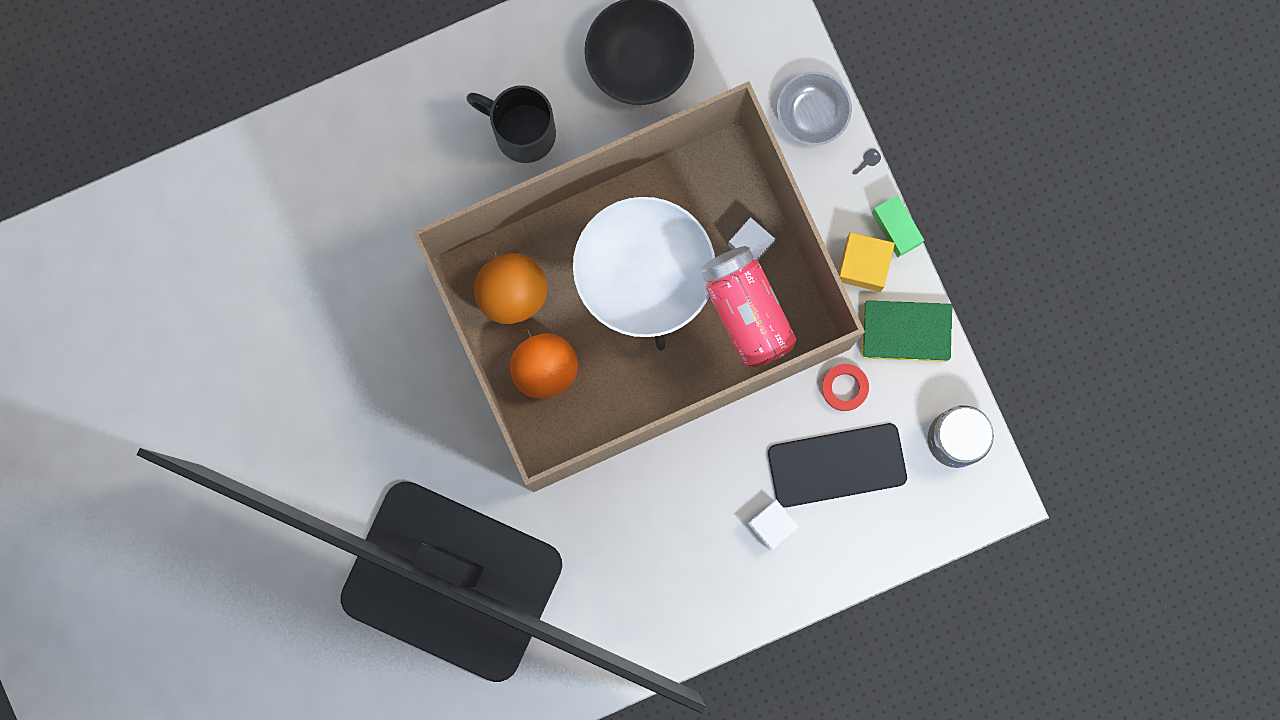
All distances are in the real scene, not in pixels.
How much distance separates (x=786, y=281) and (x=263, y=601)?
70.5 cm

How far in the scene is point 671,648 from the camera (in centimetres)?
314.8

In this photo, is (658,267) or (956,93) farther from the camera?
(956,93)

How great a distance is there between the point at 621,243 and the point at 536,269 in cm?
11.3

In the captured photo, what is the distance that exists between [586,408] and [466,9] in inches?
41.92

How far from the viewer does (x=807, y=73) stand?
3179 millimetres

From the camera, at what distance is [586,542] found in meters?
3.158

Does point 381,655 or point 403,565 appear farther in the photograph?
point 381,655

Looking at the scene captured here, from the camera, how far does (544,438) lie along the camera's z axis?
316.5cm

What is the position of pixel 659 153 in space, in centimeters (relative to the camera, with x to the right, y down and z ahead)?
(2.2, -23.8, 316.4)

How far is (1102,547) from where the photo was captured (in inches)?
156.62

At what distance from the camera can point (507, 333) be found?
10.417 ft

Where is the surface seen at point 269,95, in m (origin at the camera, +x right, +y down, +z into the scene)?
(-0.544, -0.388, 4.035)

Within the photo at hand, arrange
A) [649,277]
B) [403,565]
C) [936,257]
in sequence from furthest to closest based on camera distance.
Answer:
1. [936,257]
2. [649,277]
3. [403,565]

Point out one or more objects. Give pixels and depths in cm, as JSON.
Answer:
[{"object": "monitor", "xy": [428, 614], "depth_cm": 314.1}]

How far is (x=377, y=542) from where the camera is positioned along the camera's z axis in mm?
3148

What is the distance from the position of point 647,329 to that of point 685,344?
14.9cm

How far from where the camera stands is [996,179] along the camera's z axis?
13.199ft
